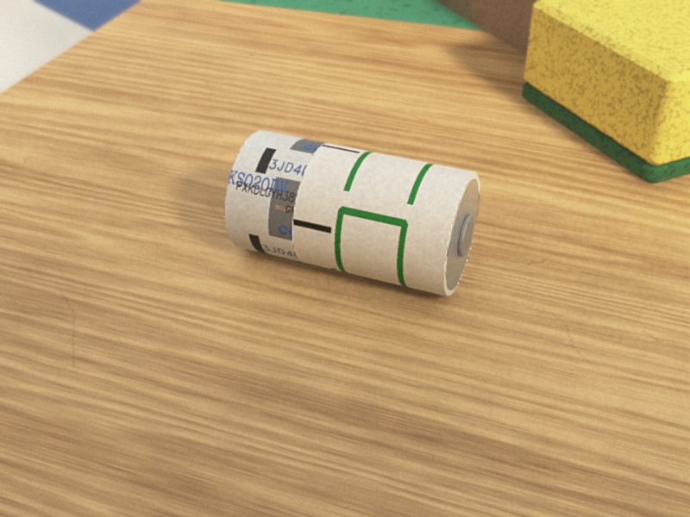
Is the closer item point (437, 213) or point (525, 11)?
point (437, 213)

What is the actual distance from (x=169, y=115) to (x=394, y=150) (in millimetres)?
82

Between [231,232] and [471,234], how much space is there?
0.209 feet

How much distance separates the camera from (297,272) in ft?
0.860

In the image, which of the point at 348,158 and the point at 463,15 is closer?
the point at 348,158

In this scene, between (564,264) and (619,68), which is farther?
(619,68)

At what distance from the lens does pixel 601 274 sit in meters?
0.263

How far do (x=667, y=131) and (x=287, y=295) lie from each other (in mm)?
129

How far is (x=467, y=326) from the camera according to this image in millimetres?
244

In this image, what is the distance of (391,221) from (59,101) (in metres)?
0.166

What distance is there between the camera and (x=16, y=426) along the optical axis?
0.214 meters

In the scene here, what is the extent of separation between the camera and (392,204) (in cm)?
23.8

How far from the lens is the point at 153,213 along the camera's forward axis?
0.939ft

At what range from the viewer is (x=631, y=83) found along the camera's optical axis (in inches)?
11.66

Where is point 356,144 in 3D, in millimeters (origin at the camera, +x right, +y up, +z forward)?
(4, 39, 322)

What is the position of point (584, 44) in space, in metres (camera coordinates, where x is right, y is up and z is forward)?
(0.078, 0.070, 0.312)

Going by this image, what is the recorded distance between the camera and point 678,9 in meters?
0.324
